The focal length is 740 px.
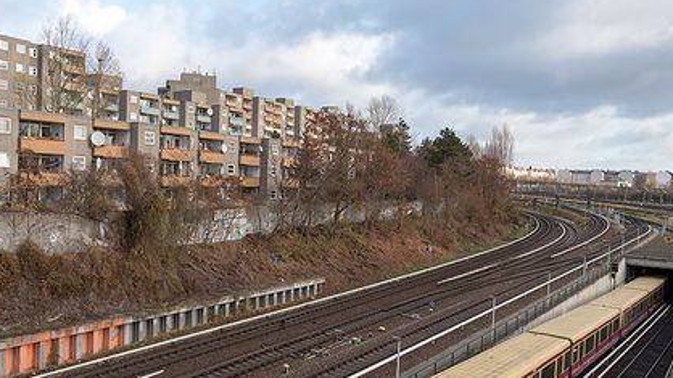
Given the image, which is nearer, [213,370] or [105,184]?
[213,370]

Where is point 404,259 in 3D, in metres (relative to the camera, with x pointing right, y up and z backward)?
(4.93, -5.33, -55.29)

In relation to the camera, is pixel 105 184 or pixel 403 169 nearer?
pixel 105 184

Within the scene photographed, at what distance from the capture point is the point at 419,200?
68.4 m

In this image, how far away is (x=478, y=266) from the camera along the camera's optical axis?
5628 cm

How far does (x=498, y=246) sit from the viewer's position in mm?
68510

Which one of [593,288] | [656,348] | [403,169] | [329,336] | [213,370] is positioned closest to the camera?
[213,370]

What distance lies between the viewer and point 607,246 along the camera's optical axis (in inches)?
2612

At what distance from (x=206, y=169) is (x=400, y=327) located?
1156 inches

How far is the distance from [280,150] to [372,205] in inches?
527

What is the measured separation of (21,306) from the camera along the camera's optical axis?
27.8m

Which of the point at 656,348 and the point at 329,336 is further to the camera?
the point at 656,348

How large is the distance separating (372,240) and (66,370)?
106 feet

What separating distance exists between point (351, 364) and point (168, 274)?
1124cm

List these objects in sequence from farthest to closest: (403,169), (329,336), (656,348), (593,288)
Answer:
(403,169) > (593,288) > (656,348) > (329,336)

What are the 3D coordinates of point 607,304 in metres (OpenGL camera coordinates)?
(13.40, -5.89, -38.17)

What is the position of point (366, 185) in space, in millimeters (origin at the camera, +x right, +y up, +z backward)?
(2113, 139, -56997)

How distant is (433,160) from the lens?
76.1 m

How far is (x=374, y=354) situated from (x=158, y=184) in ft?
48.8

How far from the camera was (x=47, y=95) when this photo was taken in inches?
2426

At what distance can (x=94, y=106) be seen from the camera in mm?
52481

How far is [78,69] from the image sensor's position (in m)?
57.8

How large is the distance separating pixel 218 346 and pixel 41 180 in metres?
15.7
